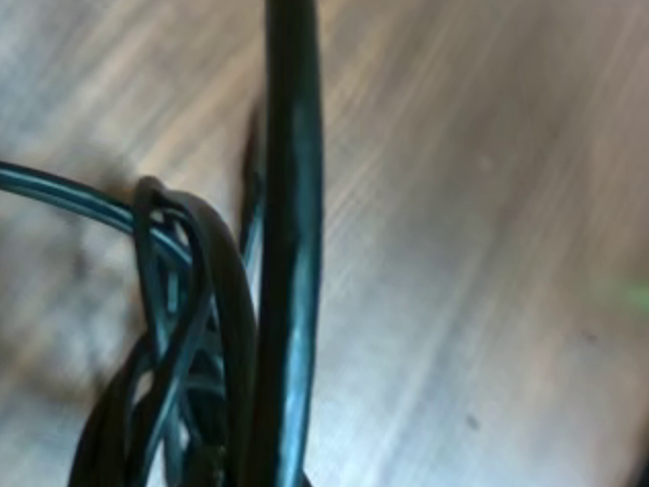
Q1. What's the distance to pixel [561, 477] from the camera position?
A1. 13.3 inches

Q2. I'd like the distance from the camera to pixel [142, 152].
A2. 6.9 inches

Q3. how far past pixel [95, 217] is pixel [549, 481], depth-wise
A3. 6.4 inches

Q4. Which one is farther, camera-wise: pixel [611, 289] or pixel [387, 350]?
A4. pixel [611, 289]

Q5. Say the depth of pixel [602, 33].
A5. 11.5 inches

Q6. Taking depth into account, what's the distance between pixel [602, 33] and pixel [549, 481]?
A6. 8.2 inches

